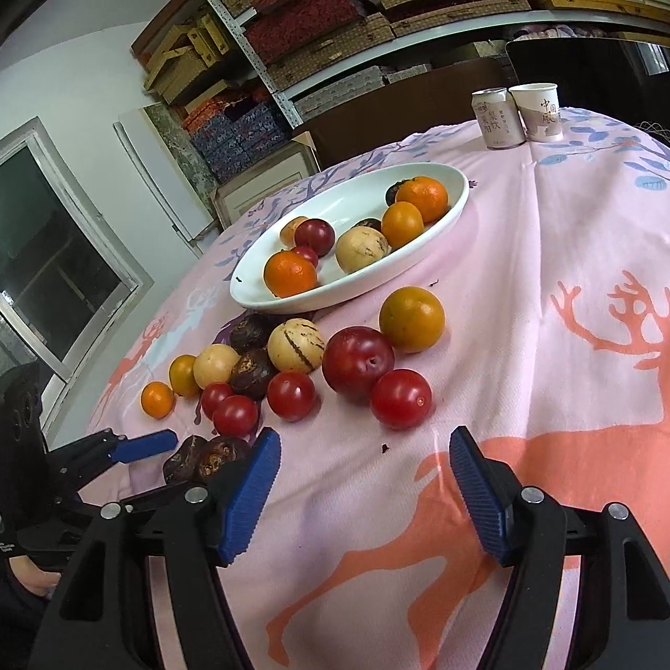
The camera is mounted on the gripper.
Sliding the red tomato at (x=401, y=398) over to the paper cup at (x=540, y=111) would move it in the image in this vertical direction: up.
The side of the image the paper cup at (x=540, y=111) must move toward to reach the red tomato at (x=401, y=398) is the left.
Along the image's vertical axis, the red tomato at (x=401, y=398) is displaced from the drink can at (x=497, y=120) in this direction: down.
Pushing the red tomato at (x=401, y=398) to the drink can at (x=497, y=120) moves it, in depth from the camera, farther
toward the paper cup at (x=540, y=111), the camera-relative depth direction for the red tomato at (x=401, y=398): farther
